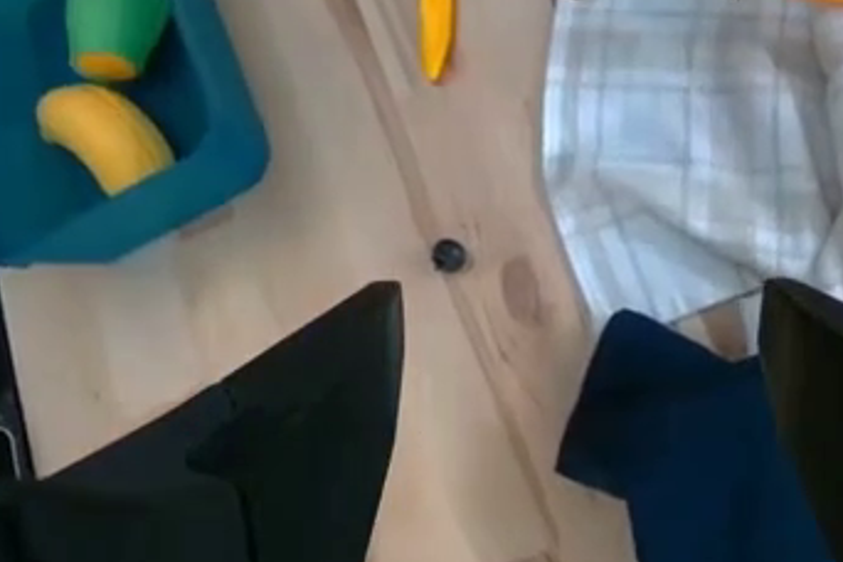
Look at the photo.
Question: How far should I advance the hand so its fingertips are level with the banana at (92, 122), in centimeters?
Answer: roughly 26.2 cm

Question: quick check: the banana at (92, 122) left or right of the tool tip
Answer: left

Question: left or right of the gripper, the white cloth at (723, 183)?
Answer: right

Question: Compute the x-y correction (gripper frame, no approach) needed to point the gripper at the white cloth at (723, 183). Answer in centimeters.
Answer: right: 7.6 cm; down: 6.5 cm

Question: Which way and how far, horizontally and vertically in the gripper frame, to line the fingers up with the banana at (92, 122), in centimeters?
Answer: left: 21.1 cm; down: 5.2 cm

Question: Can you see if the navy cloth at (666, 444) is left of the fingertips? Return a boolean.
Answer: false

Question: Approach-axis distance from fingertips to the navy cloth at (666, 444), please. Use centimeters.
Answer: roughly 13.2 cm

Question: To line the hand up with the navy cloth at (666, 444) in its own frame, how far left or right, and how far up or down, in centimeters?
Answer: right: 4.2 cm; down: 13.1 cm

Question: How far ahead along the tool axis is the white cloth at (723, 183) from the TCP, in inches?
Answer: roughly 8.5 in

